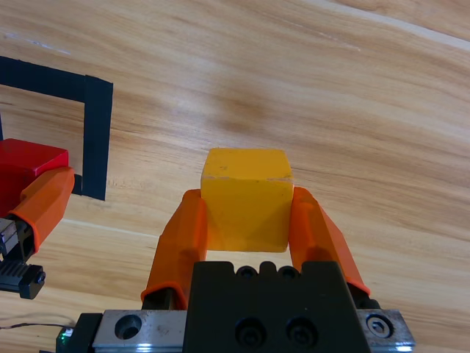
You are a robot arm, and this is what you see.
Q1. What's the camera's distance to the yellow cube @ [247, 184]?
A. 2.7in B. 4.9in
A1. B.

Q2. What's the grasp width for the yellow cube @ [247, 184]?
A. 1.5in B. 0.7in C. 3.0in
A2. A.

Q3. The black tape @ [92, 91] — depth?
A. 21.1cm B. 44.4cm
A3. A.

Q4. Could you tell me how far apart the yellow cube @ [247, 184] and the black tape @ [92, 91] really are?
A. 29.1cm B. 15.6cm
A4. B.

